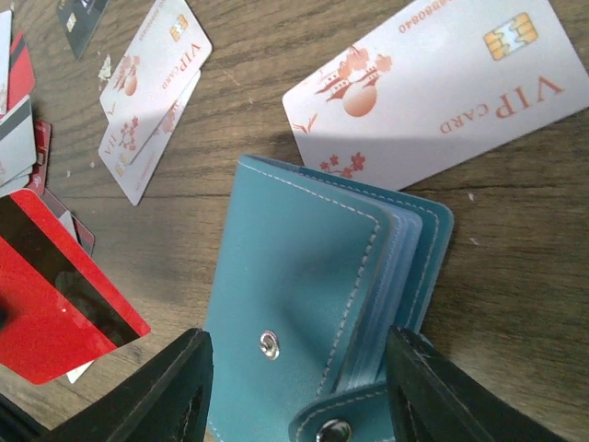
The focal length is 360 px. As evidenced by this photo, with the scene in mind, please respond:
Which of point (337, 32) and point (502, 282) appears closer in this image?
point (502, 282)

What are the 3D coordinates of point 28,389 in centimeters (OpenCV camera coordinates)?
(-22.0, 14.1, 29.7)

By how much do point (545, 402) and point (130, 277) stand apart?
0.200 metres

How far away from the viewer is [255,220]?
12.2cm

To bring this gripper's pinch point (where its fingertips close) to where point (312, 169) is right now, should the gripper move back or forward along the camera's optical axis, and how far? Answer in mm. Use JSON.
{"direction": "forward", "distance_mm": 36}

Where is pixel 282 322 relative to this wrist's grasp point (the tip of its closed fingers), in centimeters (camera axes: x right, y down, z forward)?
(-0.4, -0.4, 1.3)

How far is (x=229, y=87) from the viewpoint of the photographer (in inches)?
6.36

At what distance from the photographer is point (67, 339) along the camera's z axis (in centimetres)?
14.7

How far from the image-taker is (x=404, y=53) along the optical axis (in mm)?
117

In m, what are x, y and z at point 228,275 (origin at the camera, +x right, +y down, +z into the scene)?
(-0.024, 0.020, 0.132)

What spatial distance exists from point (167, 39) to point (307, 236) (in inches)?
5.72

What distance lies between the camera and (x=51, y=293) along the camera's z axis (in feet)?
0.441

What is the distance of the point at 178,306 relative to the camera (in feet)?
0.609

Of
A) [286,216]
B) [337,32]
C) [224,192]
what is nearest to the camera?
[286,216]

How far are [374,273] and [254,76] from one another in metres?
0.106

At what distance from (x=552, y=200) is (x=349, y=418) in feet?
0.261

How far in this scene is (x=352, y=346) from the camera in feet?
0.298

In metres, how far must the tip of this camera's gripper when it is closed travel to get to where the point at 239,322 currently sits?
0.036

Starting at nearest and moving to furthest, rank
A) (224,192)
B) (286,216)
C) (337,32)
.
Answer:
(286,216), (337,32), (224,192)

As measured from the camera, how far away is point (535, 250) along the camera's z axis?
0.099 meters

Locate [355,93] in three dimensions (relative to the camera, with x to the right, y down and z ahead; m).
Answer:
(0.022, -0.045, 0.127)

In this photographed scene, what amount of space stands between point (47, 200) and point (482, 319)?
0.293 m

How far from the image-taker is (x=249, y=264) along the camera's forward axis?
0.402 ft

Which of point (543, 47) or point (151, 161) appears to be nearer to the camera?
point (543, 47)

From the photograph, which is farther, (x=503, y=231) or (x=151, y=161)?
(x=151, y=161)

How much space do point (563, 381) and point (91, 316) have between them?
0.538 feet

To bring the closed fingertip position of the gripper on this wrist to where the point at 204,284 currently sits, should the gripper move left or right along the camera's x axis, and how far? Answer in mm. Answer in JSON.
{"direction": "left", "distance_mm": 44}
